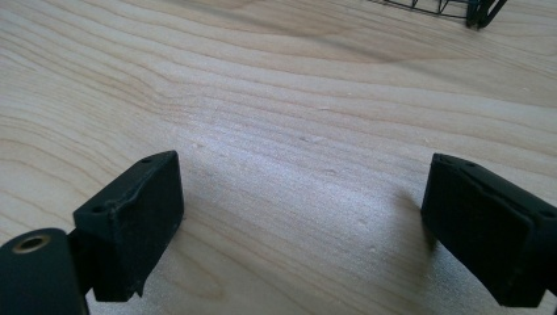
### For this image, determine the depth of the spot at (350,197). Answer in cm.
~10.2 cm.

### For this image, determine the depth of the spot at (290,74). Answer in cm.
~12.8 cm.

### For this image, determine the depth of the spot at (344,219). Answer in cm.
~9.9 cm.

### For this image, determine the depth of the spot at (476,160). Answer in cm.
~10.9 cm.

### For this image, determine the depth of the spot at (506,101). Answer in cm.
~12.1 cm.

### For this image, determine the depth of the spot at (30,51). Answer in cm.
~13.5 cm.

